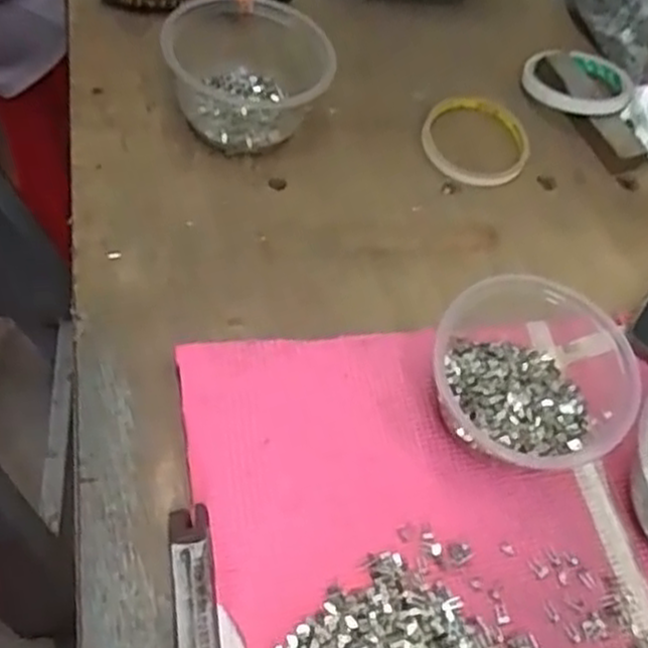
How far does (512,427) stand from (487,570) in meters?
0.077

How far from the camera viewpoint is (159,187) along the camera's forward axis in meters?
0.532

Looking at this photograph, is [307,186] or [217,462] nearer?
[217,462]

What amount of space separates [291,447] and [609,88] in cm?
44.1

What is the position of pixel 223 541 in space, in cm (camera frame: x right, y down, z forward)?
(-5.2, 11.3, 41.6)

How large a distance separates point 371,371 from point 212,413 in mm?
97

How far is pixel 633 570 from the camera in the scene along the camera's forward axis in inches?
17.41

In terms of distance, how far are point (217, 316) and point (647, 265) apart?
317mm

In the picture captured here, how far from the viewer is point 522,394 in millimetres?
452

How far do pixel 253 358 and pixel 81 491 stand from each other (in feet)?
0.388

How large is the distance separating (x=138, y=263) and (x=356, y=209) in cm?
15.0

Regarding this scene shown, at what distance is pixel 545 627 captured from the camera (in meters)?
0.413

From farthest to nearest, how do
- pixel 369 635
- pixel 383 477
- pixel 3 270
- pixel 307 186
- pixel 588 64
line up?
pixel 3 270
pixel 588 64
pixel 307 186
pixel 383 477
pixel 369 635

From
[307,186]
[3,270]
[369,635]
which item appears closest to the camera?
[369,635]

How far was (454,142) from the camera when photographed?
1.980ft

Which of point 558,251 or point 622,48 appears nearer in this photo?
point 558,251

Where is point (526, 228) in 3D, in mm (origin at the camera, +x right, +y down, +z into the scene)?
(146, -69, 581)

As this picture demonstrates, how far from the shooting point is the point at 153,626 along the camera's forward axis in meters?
0.397

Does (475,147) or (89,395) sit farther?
(475,147)

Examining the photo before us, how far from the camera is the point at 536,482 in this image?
0.461 m

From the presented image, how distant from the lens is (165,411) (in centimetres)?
45.4

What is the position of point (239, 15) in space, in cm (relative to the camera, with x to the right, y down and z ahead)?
(-6.1, -22.4, 58.5)

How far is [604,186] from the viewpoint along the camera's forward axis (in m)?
0.614
